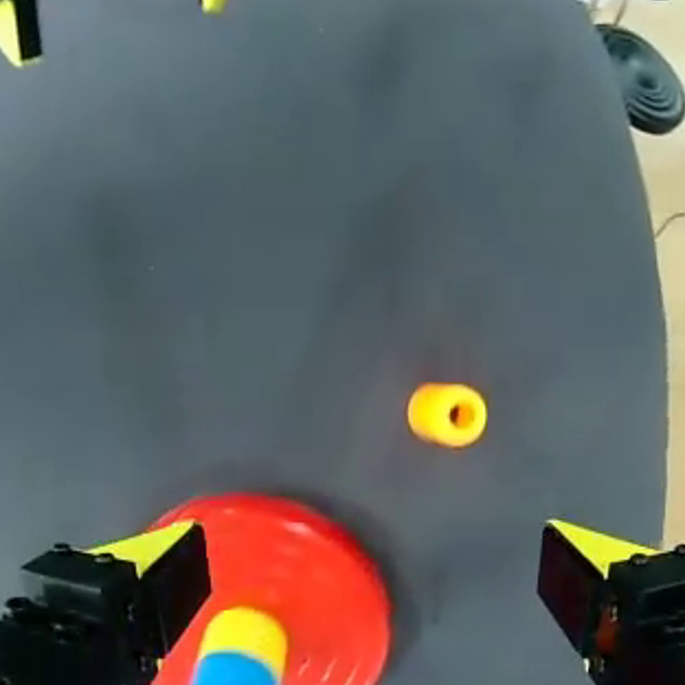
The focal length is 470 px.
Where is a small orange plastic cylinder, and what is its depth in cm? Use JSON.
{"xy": [448, 413], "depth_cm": 22.3}
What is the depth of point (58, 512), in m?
0.233
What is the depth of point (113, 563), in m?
0.068
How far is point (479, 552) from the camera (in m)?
0.273
